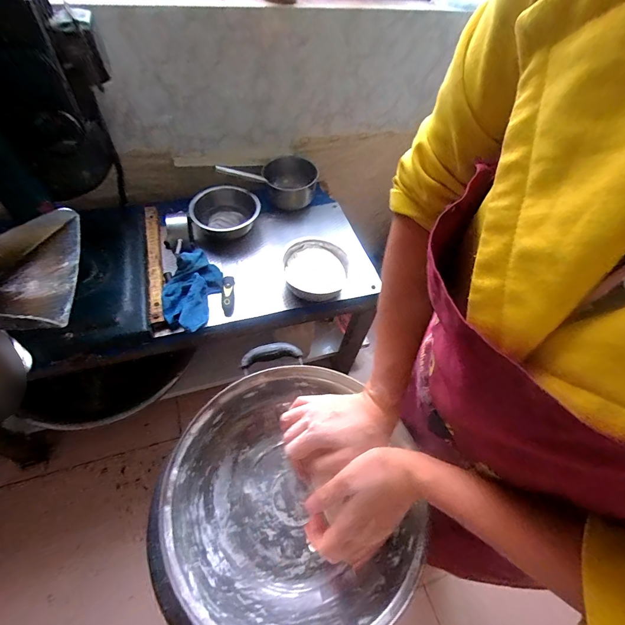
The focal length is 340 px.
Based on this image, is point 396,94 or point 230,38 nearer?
point 230,38

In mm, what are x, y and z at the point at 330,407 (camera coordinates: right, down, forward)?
(20, 103, 371)

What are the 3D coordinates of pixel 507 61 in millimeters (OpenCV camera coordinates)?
(113, -146, 199)

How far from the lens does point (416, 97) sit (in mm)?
1100

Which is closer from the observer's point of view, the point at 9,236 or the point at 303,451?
the point at 303,451

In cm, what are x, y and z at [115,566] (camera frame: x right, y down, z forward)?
(-54.0, 69.6, 93.6)

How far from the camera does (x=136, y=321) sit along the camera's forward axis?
74.7 cm

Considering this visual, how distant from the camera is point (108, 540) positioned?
96.6 cm

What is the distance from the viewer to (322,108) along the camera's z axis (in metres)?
1.033

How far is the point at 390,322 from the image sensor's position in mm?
345

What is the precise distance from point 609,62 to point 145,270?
87.3 centimetres

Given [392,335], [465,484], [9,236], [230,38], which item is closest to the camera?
[465,484]

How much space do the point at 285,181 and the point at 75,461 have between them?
1.090 meters

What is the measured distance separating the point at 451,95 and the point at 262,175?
2.791 ft

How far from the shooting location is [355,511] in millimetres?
311

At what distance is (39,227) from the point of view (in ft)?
1.339

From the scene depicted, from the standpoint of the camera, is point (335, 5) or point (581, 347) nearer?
point (581, 347)

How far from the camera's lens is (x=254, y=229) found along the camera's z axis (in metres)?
0.995

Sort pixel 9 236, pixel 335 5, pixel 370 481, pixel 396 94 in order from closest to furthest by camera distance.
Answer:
pixel 370 481
pixel 9 236
pixel 335 5
pixel 396 94

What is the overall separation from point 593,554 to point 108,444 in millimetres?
1260

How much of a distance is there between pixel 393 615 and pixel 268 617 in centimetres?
13.0

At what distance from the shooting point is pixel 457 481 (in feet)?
0.926

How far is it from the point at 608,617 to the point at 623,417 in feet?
0.440
